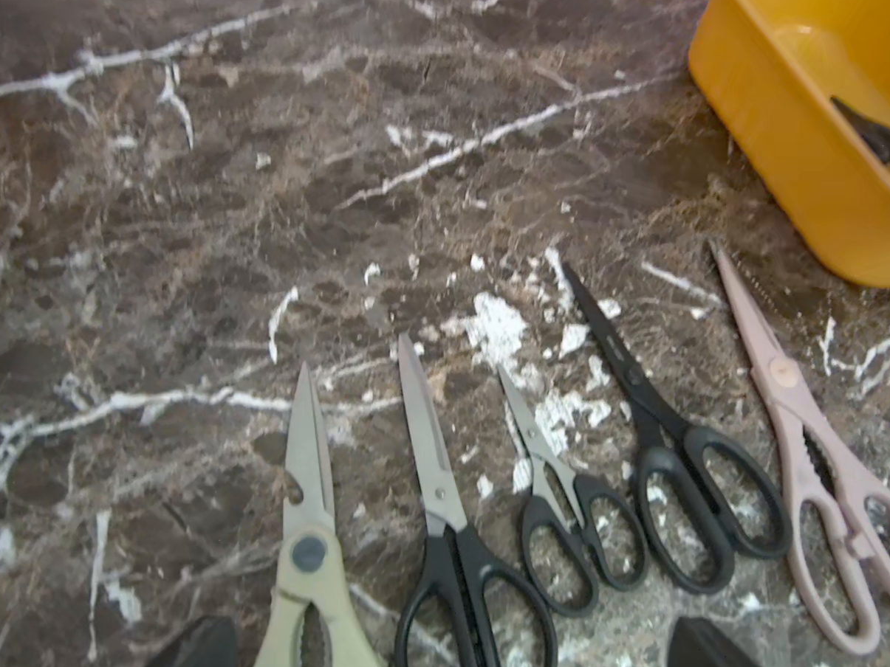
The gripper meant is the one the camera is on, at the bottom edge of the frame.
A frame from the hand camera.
Horizontally, the black-handled scissors near [681, 465] are offset from the gripper to the right.
Looking down the gripper's axis, the fingertips are behind the black-handled scissors near [681, 465] by 13.2 centimeters.
From the fingertips, the distance to the cream-handled scissors near [794, 410] comes to 24.6 centimeters.
